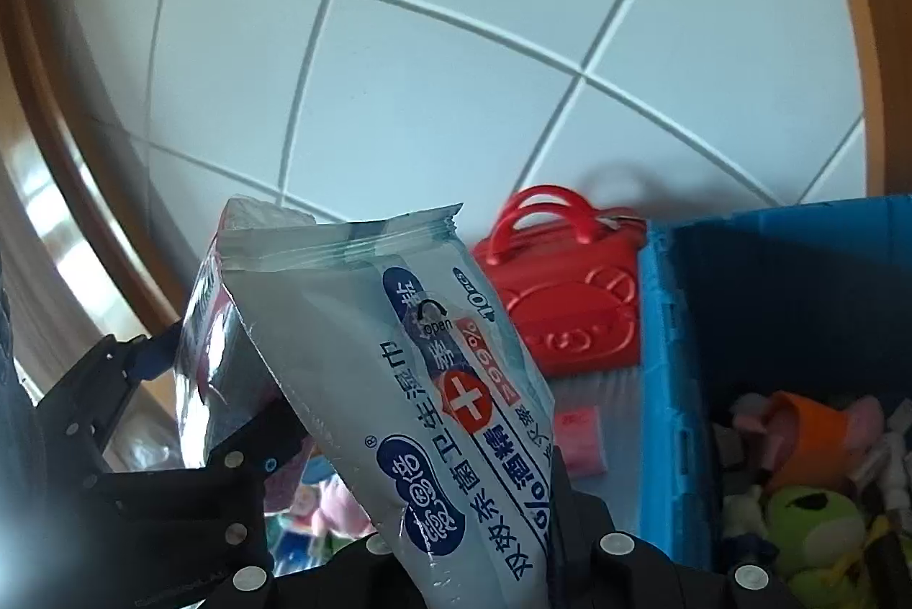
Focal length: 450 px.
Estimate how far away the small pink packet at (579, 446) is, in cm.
62.2
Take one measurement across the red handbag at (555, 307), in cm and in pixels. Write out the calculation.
Actual span ≈ 29.6 cm
Edge pixels: (552, 377), (562, 186)
Span in the image = √((562 − 552)² + (377 − 186)²) = 191 px
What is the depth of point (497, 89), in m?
0.591
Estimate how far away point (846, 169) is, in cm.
52.9
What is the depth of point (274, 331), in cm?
7.8
